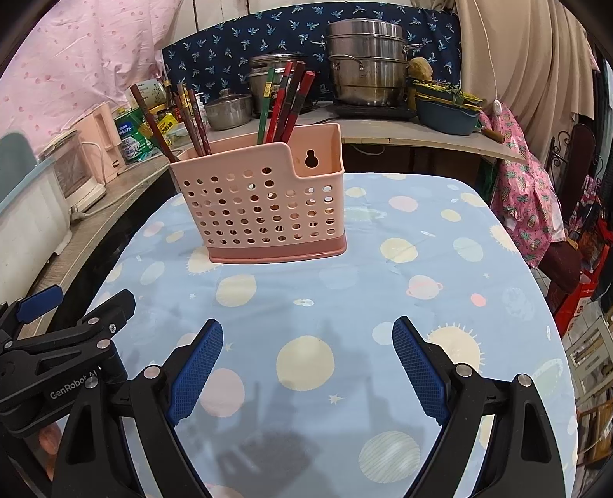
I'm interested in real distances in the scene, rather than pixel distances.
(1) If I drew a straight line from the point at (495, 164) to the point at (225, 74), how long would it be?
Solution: My estimate is 123.5 centimetres.
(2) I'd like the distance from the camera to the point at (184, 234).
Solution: The point at (184, 234) sits about 36.8 centimetres away.
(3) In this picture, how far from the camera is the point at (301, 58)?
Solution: 69.2 centimetres from the camera.
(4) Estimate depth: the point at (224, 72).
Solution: 89.8 centimetres.
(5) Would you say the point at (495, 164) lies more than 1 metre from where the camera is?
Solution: no
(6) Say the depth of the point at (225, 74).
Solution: Approximately 90.8 centimetres.
